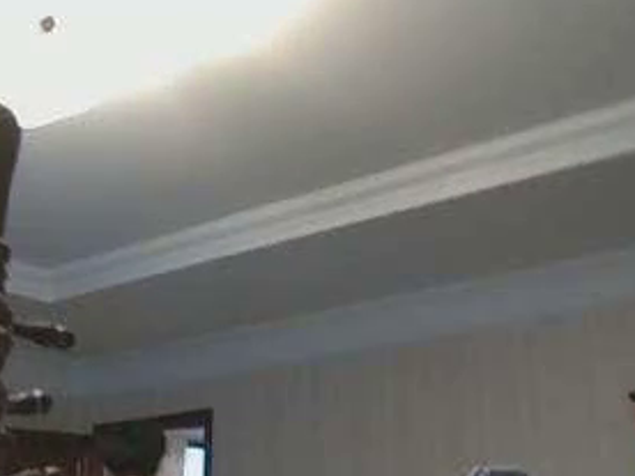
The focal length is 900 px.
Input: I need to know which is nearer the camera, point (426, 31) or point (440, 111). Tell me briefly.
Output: Going with point (426, 31).
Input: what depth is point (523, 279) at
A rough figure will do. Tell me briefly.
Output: 4.0 meters, roughly.
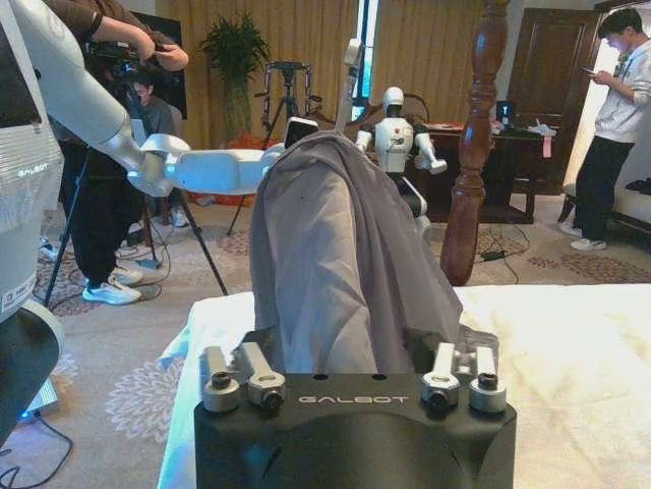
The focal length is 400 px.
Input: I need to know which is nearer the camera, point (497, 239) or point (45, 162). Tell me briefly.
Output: Going with point (45, 162).
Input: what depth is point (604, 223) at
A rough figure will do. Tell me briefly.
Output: 3.2 meters, roughly.
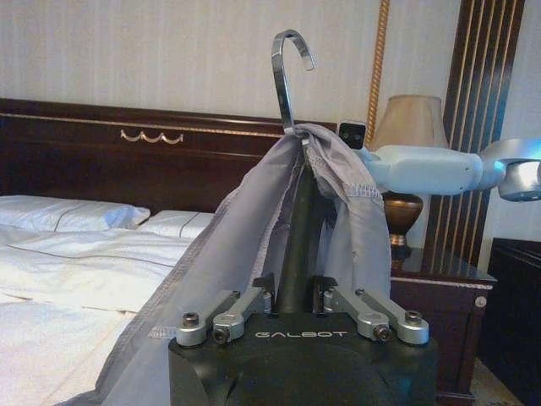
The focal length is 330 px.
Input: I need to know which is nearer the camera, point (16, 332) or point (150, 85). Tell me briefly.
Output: Going with point (16, 332).
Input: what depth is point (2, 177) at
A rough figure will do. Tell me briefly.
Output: 1.9 meters, roughly.
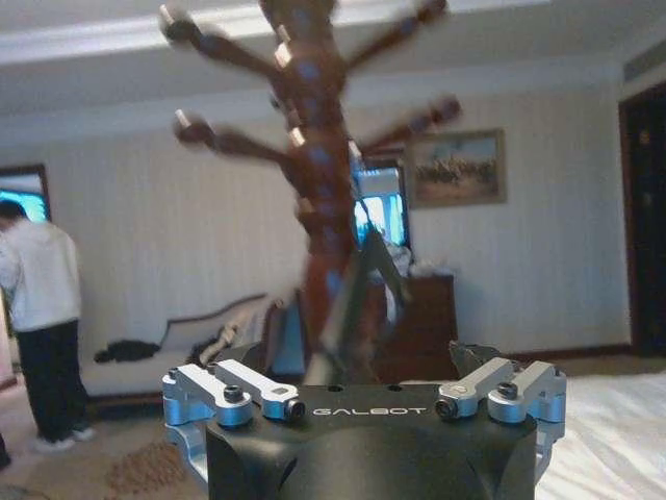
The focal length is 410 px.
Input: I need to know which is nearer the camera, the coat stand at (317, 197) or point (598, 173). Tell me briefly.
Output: Going with the coat stand at (317, 197).
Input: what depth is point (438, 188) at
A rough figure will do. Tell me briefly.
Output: 3.5 meters, roughly.
